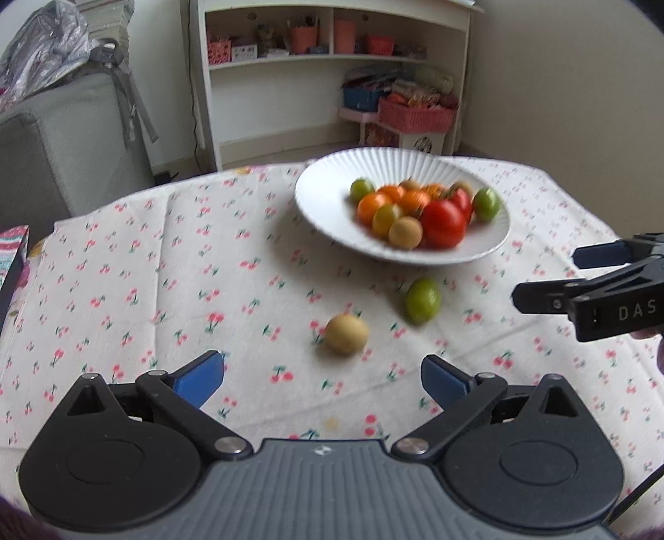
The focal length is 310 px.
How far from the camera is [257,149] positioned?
1235 millimetres

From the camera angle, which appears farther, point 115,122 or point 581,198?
point 581,198

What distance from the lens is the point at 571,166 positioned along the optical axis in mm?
766

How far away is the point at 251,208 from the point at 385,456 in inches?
11.92

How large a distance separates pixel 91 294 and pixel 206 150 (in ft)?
2.603

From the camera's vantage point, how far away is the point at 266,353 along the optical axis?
0.199m

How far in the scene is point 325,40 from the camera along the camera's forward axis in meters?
0.890

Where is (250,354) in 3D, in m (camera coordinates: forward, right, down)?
(0.198, -0.048, 0.047)

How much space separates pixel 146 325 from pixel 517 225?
0.394 metres

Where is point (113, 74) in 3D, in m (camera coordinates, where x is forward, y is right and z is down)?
(0.481, -0.501, -0.502)

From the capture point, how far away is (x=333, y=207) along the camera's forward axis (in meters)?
0.287

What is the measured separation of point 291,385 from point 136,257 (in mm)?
208

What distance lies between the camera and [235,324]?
0.216 metres

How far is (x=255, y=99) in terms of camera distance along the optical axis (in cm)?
109.1

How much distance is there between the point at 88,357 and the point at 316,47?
1192 millimetres

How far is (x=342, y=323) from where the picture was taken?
192mm

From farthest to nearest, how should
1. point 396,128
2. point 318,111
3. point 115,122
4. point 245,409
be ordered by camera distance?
point 318,111
point 396,128
point 115,122
point 245,409

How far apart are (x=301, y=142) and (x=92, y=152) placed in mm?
1045

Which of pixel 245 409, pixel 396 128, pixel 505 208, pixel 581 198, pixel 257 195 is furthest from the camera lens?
pixel 396 128

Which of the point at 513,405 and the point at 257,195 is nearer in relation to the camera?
the point at 513,405

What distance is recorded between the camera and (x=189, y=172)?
3.587 feet

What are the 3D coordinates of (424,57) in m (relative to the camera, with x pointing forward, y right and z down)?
(1.025, 0.445, -0.986)

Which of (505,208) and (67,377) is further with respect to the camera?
(505,208)
